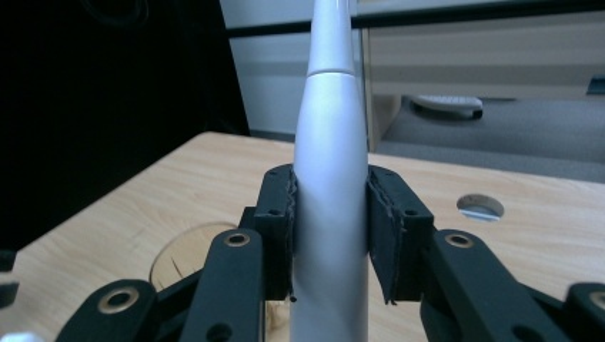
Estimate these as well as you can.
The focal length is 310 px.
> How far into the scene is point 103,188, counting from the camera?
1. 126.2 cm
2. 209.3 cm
1
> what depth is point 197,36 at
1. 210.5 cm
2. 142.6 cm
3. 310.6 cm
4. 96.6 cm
2
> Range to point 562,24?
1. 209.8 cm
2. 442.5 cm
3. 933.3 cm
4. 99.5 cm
4
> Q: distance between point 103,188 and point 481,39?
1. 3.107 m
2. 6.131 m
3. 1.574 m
3
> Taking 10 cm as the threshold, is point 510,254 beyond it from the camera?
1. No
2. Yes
2
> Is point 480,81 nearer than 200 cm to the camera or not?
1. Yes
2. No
1
